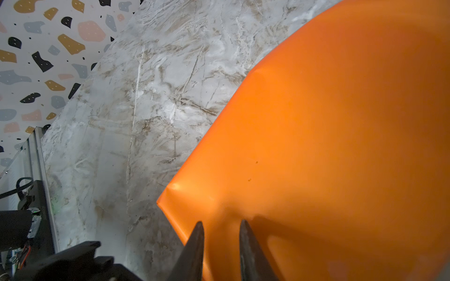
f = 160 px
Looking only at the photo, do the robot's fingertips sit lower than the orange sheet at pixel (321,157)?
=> Yes.
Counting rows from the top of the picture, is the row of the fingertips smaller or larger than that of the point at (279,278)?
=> Smaller.
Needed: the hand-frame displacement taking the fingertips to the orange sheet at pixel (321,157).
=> Right: 5.3 cm, up: 4.2 cm, forward: 1.0 cm.
